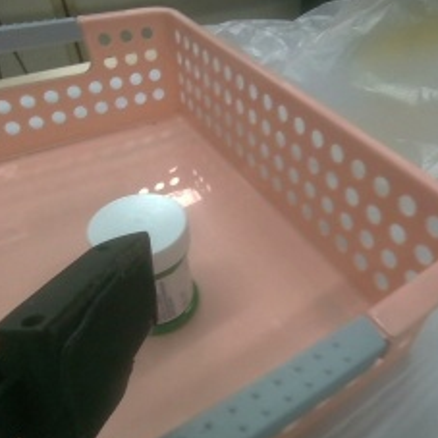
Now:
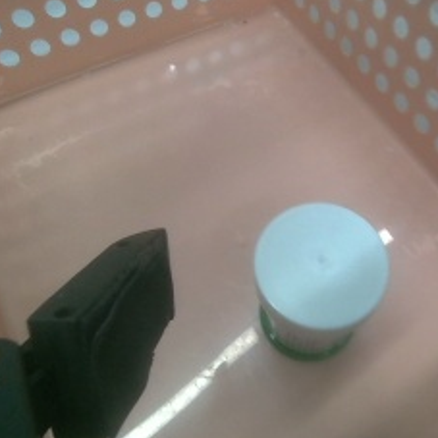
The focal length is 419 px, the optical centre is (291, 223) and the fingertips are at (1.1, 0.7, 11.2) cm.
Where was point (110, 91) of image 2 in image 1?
[38, 167]
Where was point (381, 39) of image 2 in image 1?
[255, 136]
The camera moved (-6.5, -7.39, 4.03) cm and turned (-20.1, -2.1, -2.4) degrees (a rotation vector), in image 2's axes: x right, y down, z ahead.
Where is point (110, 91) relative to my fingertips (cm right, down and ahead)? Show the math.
Same point in image 1: (38, 167)
Lens distortion: small
With the camera's turn undone = (38, 167) rotated by (20.1, 2.1, 2.4) degrees = (35, -6)
Shift in y = -6 - 91 = -97 px
Pixels from centre = -6 - 223 = -229 px
Depth = (focal length × move down - pixels from centre × move ahead) / shift = (419 × (-7.39) - (-229) × 4.03) / (-97) = (-3096.41 - (-922.87)) / (-97) = -2173.54 / (-97) = 22.4 cm
Right of the camera = (x - centre x) × depth / focal length = (110 - 291) × 22.4 / 419 = -9.7 cm
Down from the camera = (y - centre y) × depth / focal length = (91 - 223) × 22.4 / 419 = -7.1 cm
From the fingertips = (right, down, depth) - fingertips = (-9.7, -7.1, 22.4) - (1.1, 0.7, 11.2) = (-10.8, -7.8, 11.2) cm
Would closing now pinch that exact spot? no
